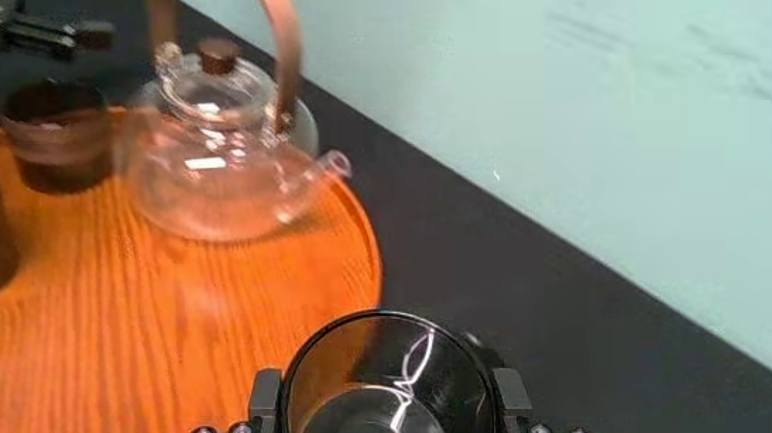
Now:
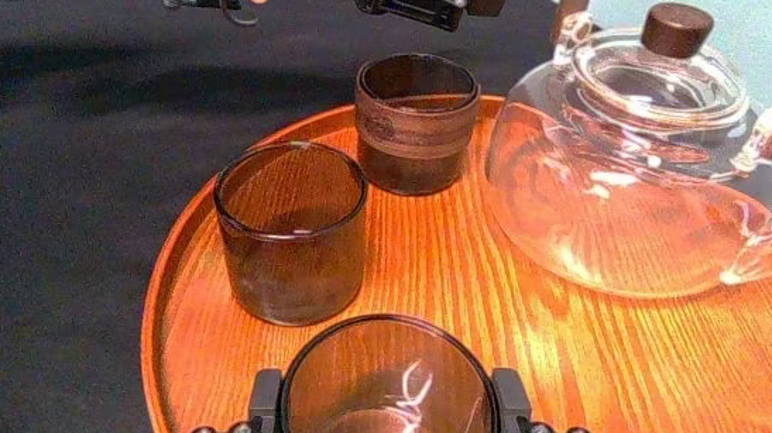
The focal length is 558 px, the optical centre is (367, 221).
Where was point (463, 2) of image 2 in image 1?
[71, 41]
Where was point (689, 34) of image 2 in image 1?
[226, 61]
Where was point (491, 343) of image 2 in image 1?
[126, 290]
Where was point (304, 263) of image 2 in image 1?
out of view
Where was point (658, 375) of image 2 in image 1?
[244, 288]
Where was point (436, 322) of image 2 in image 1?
[82, 284]
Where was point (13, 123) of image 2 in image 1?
out of view
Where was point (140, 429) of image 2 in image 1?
out of view
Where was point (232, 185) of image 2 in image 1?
out of view
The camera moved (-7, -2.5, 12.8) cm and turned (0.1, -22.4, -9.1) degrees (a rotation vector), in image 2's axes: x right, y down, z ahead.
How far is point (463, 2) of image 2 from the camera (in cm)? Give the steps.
Same point in image 1: (71, 41)
Lens distortion: small
Corrected for the turn = (71, 41) rotated by (-0.1, 22.4, 9.1) degrees = (340, 37)
Parallax in x = 340 - 463 = -123 px
Pixels from centre = 340 - 367 = -27 px
Depth = (focal length · move right - pixels from centre · move ahead) / parallax = (558 · (-7) - (-27) · 12.8) / (-123) = (-3906 - (-345.6)) / (-123) = -3560.4 / (-123) = 28.9 cm
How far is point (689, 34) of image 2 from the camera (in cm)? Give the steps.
Same point in image 1: (226, 61)
Lens distortion: small
Corrected for the turn = (226, 61) rotated by (-0.1, 22.4, 9.1) degrees = (473, 61)
Parallax in x = 473 - 689 = -216 px
Pixels from centre = 473 - 367 = 106 px
Depth = (focal length · move right - pixels from centre · move ahead) / parallax = (558 · (-7) - 106 · 12.8) / (-216) = (-3906 - 1356.8) / (-216) = -5262.8 / (-216) = 24.4 cm
